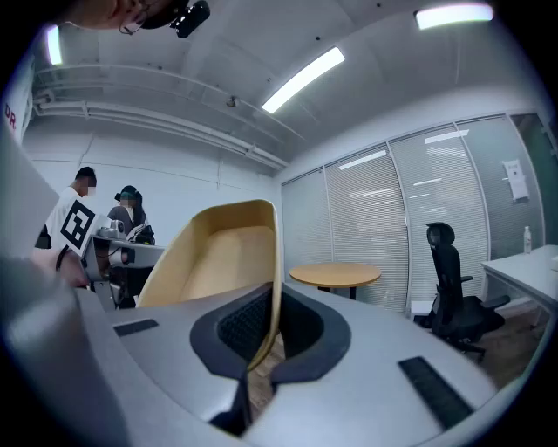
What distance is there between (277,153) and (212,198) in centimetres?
197.5

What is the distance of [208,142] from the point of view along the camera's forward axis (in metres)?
1.918

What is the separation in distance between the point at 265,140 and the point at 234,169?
3.736ft

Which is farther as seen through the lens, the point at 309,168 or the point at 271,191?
the point at 271,191

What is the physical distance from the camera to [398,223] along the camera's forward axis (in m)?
1.329

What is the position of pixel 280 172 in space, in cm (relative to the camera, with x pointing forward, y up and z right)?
(301.4, 114.6, 2.2)

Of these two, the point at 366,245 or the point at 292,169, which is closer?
the point at 366,245

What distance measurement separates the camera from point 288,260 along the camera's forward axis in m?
2.658

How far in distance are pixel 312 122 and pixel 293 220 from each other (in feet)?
6.943

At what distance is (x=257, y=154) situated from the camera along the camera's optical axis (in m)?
2.446

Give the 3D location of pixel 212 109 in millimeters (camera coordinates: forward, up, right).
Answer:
(2075, 2304, -1388)

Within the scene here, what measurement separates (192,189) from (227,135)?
106.5 centimetres

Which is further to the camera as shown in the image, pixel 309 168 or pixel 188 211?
pixel 309 168

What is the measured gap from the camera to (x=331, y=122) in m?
2.049

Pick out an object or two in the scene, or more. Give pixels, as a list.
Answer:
- thin wall (272, 263)

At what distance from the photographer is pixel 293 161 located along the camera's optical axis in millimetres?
2731

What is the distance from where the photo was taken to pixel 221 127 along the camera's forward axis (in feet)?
7.206

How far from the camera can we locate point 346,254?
5.980ft
